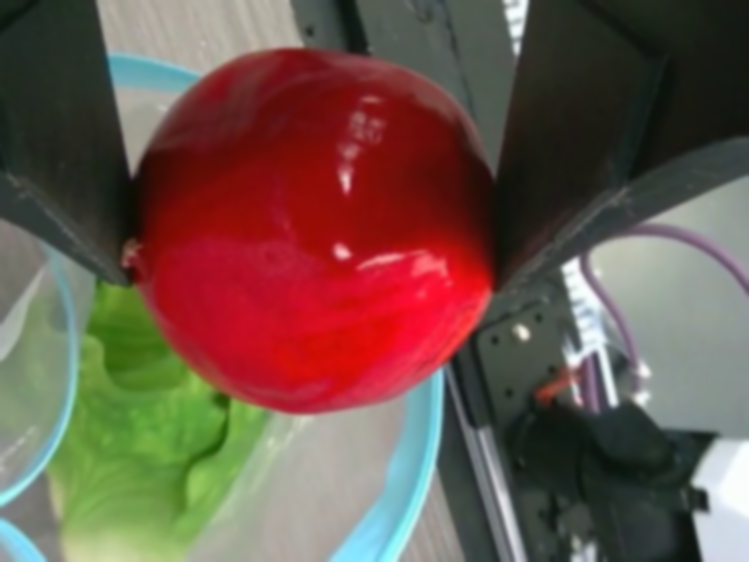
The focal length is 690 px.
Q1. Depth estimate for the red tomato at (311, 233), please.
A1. Somewhere near 11.2 cm.

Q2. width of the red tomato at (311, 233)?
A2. Around 6.6 cm, I'd say.

